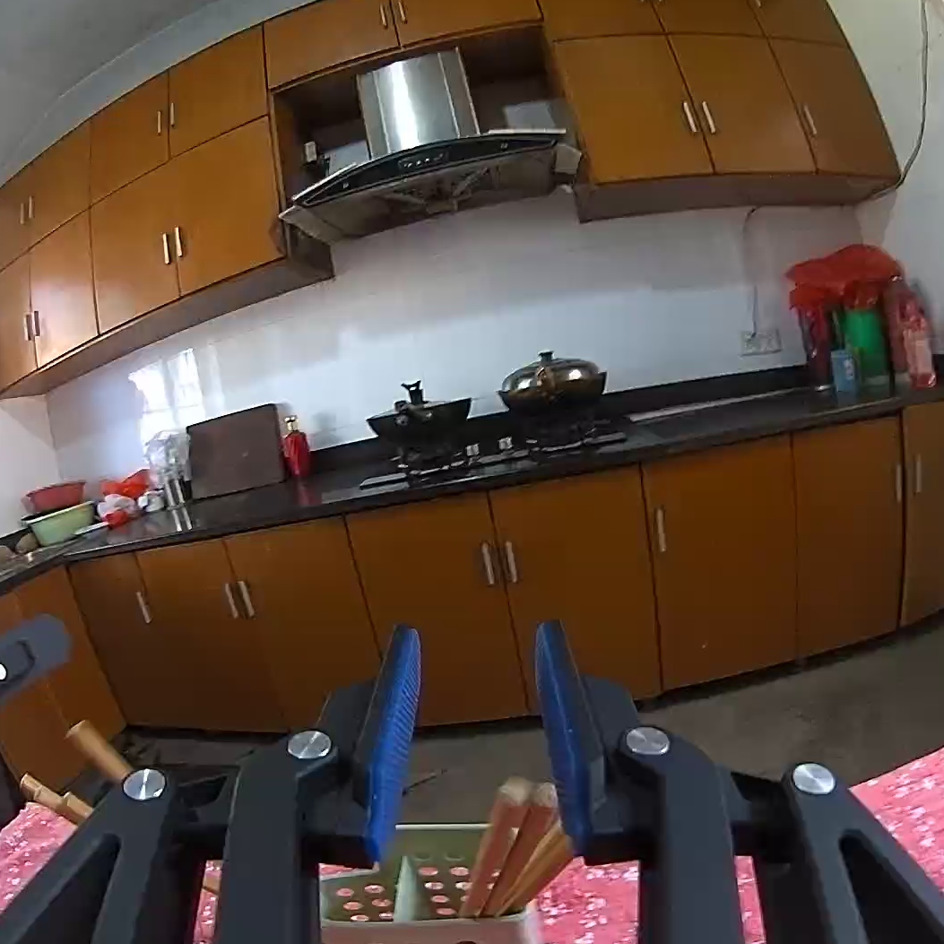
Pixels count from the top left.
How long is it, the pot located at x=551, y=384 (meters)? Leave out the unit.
0.31
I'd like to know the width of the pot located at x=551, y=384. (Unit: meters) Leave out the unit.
0.18
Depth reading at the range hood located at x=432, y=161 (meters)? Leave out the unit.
1.32
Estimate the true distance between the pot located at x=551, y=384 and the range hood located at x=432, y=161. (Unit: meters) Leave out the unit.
0.72
